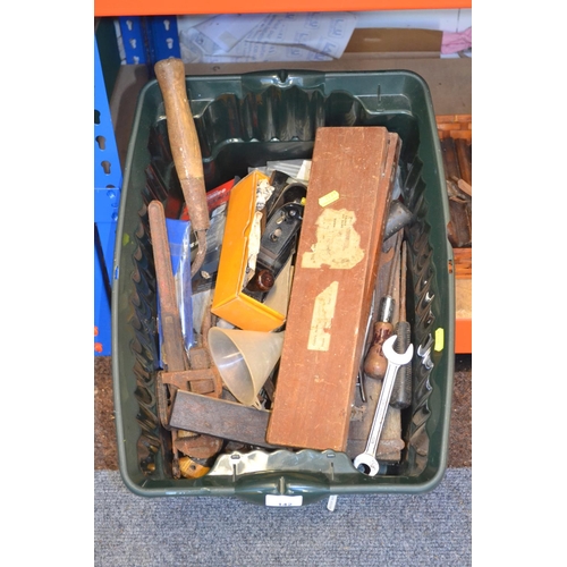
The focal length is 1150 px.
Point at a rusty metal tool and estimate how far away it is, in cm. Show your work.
Pixel: (172, 346)
Opposite edges: (152, 201), (179, 475)
Size in pixels = √((179 − 152)² + (475 − 201)²) = 275 px
True size ≈ 34.6 cm
Distance = focal length × true size / size in pixels = 1150 × 34.6 / 275 = 144.7 cm
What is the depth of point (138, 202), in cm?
148.5
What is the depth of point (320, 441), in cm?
137.1
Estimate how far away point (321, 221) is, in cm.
147.2
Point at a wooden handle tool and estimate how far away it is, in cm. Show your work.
Pixel: (184, 149)
Opposite edges: (170, 58), (200, 267)
Size in pixels = √((200 − 170)² + (267 − 58)²) = 211 px
True size ≈ 27.4 cm
Distance = focal length × true size / size in pixels = 1150 × 27.4 / 211 = 149.3 cm
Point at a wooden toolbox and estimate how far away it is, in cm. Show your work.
Pixel: (332, 286)
Opposite edges: (303, 447), (362, 127)
Size in pixels = √((362 − 303)² + (447 − 127)²) = 325 px
True size ≈ 40.5 cm
Distance = focal length × true size / size in pixels = 1150 × 40.5 / 325 = 143.3 cm
